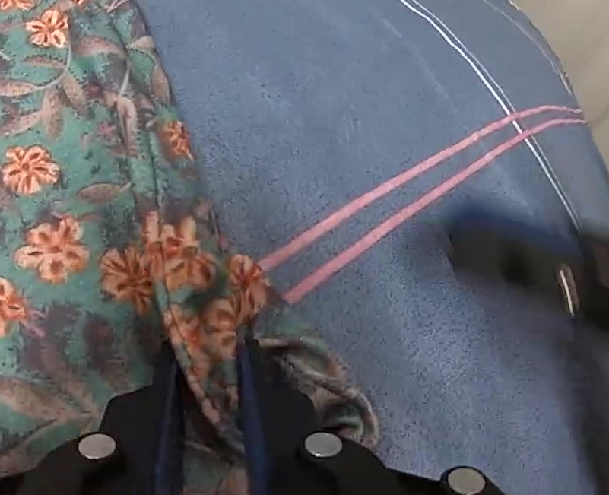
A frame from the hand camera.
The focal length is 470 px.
How far is the spot at <451, 324> from where the picture was taken? Report lengths in mm. 179 mm or so.
How far back from the lens is the spot at <108, 451>? Report lengths in mm. 70 mm, roughly.
distance from camera to the spot at <266, 468>? Report lengths in mm. It's 75 mm away.
Find the distance between the spot at <109, 383> and the camera. Report lengths in mm. The spot at <109, 383> sits about 99 mm away.
